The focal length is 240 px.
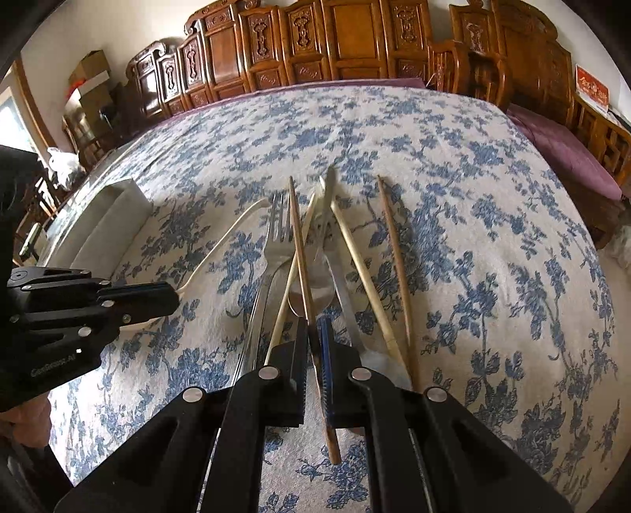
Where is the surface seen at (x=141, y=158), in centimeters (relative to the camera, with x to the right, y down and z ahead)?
(-42.1, -26.3, 44.0)

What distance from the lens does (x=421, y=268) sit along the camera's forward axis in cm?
15.4

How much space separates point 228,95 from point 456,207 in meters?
1.40

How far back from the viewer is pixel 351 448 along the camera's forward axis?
0.10m

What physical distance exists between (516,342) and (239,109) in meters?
0.62

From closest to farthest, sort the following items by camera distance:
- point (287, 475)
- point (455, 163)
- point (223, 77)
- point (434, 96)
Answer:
point (287, 475), point (455, 163), point (434, 96), point (223, 77)

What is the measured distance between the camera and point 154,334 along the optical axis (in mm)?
160

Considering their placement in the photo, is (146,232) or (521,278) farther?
(146,232)

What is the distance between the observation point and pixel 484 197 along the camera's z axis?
18.2 centimetres

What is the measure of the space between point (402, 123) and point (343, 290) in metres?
0.28

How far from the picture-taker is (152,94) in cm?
111.2

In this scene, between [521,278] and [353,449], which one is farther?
[521,278]

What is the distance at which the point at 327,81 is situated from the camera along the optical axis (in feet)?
2.98

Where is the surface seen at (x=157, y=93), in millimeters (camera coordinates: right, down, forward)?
(-1095, -1206, 1100)

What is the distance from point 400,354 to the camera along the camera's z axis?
125mm

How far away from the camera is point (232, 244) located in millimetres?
199

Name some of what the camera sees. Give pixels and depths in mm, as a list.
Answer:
- cream woven tablecloth (454,130): 262 mm
- shiny metal fork (276,233): 196 mm
- reddish-brown wooden chopstick (304,283): 157 mm

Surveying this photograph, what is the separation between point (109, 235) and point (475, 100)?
0.69 meters
